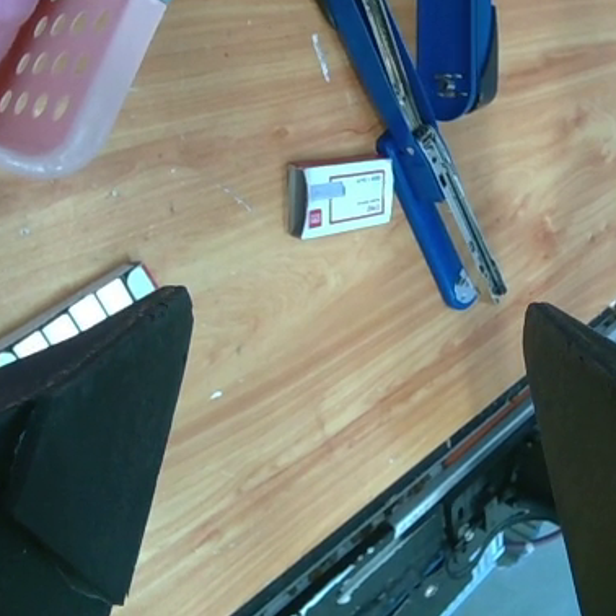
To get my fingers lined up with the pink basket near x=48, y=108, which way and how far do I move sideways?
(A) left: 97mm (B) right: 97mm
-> A
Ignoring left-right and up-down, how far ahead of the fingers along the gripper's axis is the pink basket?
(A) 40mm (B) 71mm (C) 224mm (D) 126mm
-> B
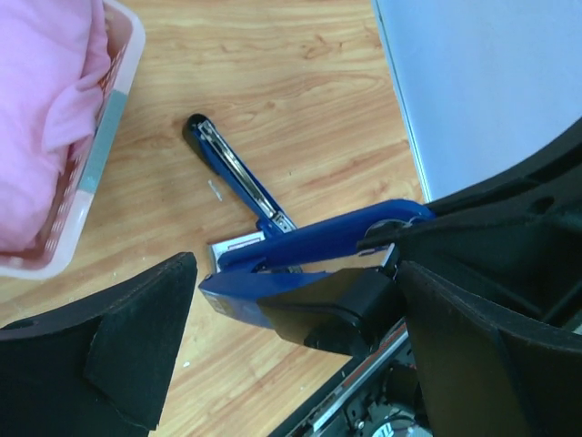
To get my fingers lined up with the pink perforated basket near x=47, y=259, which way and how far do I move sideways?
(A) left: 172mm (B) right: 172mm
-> A
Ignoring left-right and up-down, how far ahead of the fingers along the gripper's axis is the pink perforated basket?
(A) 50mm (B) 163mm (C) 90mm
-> A
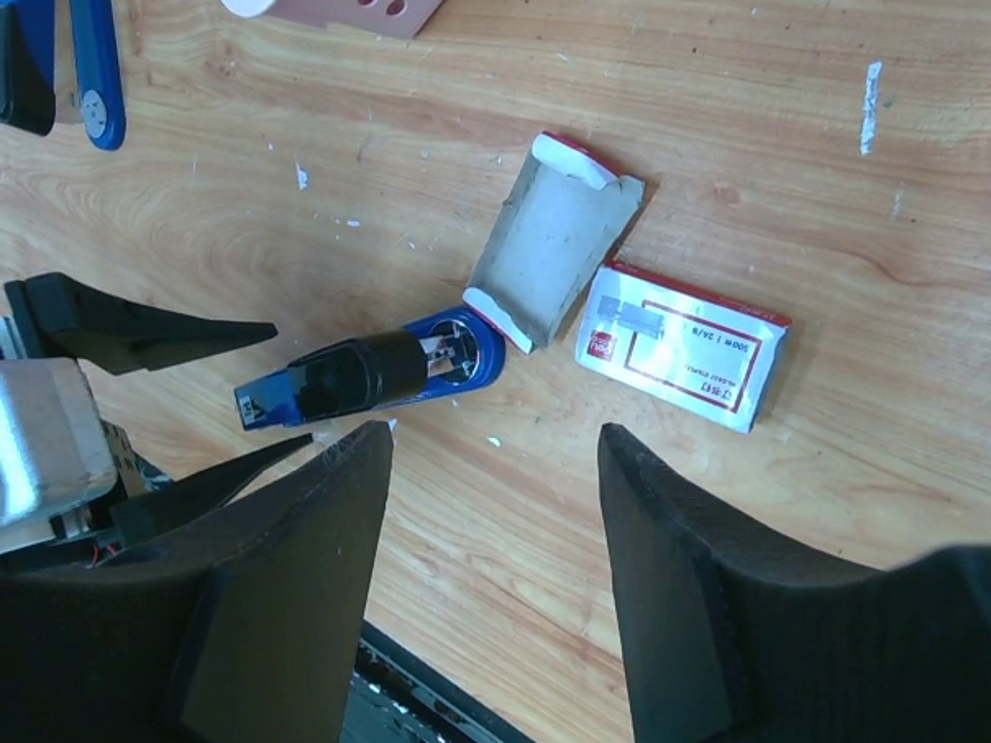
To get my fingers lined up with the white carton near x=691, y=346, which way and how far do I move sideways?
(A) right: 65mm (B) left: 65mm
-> A
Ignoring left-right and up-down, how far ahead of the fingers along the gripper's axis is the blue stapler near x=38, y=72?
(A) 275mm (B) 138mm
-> A
